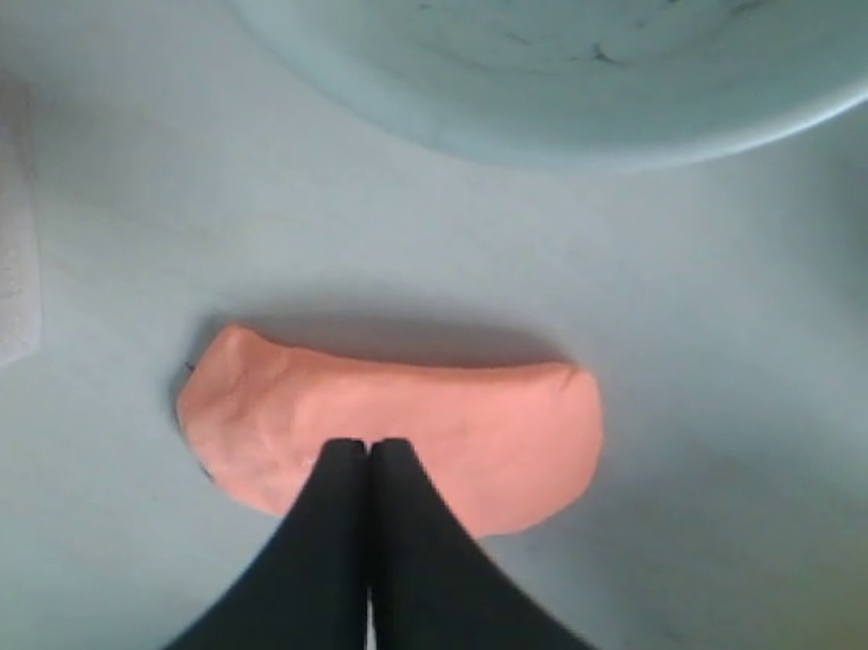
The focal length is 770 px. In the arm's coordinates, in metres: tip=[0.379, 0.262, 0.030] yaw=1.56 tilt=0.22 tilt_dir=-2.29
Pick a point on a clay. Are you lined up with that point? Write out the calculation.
Clay: pixel (489, 413)
Where the gripper would land: (398, 406)
Offset right in the picture ≈ 0.018 m
Offset up in the picture ≈ 0.000 m
Picture right, in the arm's axes = (cos(yaw), sin(yaw)) = (cos(1.56), sin(1.56)) = (0.011, 1.000)
Picture up, in the arm's axes = (-sin(yaw), cos(yaw)) = (-1.000, 0.011)
Move = offset right × picture right + offset up × picture up = 0.018 × (0.011, 1.000) + 0.000 × (-1.000, 0.011) = (0.000, 0.018) m
Target = tip + move = (0.379, 0.262) + (0.000, 0.018) = (0.379, 0.280) m
Distance to move = √(0.000² + 0.018²) = 0.018 m
Lined up (within 0.02 m)? 0.018 < 0.02, so yes
